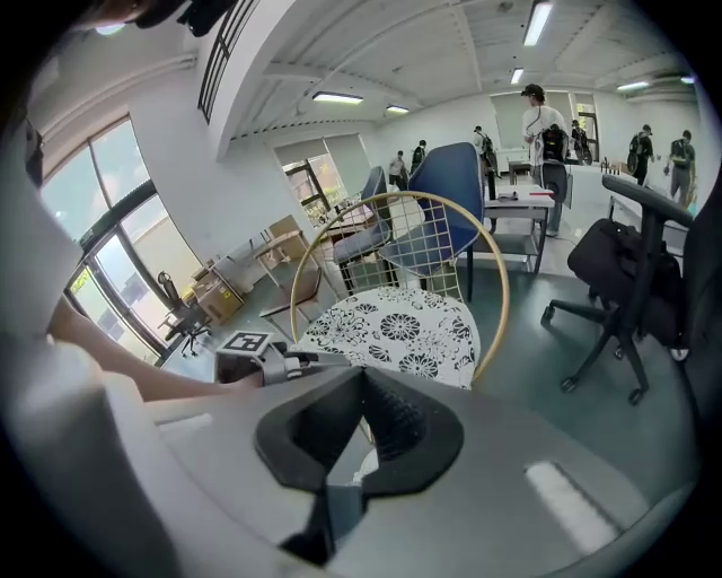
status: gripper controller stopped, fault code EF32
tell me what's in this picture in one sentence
a gripper is in front of a gold-framed chair with a black and white floral seat, in a bright room with other chairs, tables and several people in the background.
Depth difference? pixel [220, 250] vs. the cushion seen at [401, 329]. Reply in plain English.
Relative to the cushion seen at [401, 329], pixel [220, 250] is further back by 2.06 metres.
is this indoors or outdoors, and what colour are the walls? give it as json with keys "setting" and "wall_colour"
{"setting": "indoors", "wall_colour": "white"}
For the log: distance between pixel [220, 250] and the cushion seen at [401, 329]? Reply in plain English.
The actual distance between pixel [220, 250] and the cushion seen at [401, 329] is close to 3.45 metres.
Pixel [238, 288] — depth? Reply in plain English.
The camera's distance to pixel [238, 288] comes out to 2.55 metres.
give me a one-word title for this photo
workspace
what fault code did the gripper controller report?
the gripper controller reported fault code EF32.
